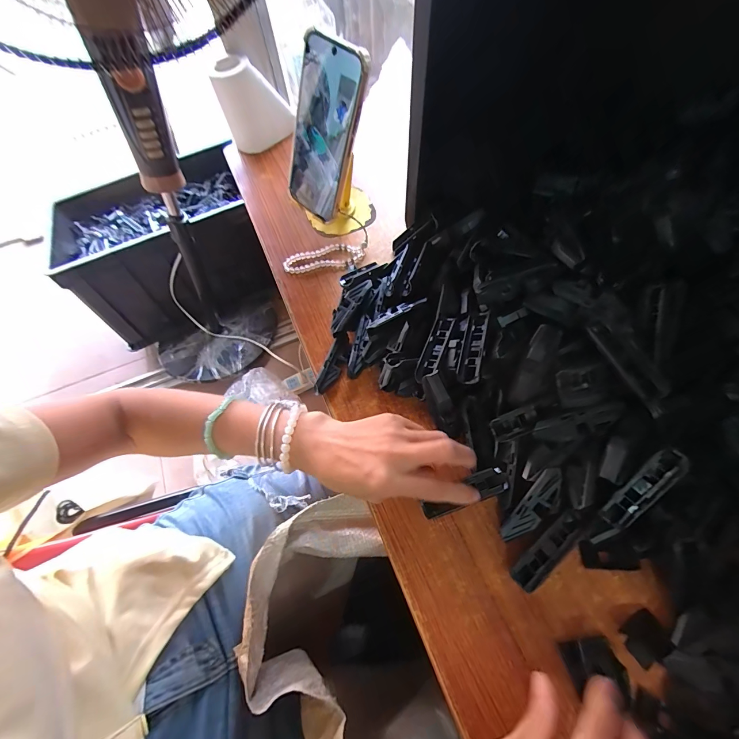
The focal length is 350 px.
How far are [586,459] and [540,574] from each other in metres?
0.097

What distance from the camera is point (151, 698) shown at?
26.5 centimetres

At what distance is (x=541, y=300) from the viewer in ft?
1.041

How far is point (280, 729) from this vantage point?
13.23 inches

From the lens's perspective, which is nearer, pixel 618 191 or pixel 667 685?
pixel 667 685

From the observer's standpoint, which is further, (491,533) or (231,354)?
(231,354)

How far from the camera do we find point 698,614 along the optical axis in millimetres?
252

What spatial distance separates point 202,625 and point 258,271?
3.063 ft

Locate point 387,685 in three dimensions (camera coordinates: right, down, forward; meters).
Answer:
(0.021, 0.378, 0.417)

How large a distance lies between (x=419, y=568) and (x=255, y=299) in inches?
41.22

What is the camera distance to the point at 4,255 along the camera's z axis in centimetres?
142.0

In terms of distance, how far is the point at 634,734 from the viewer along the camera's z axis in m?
0.201

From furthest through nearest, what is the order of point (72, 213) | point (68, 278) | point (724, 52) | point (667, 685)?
1. point (72, 213)
2. point (68, 278)
3. point (724, 52)
4. point (667, 685)

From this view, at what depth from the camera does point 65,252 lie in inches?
36.86

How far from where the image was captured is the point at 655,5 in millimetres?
330

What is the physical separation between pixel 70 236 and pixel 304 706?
4.257 feet

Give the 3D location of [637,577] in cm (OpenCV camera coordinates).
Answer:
(21.4, 16.7, 27.9)

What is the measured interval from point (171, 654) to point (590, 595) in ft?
1.153

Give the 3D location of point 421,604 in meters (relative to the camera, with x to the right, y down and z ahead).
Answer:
(0.042, 0.189, 0.281)

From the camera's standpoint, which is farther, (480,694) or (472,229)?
(472,229)

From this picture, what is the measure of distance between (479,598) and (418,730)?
0.625 feet

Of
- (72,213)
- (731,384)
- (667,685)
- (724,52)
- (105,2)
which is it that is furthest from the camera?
(72,213)

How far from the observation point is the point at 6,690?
168mm
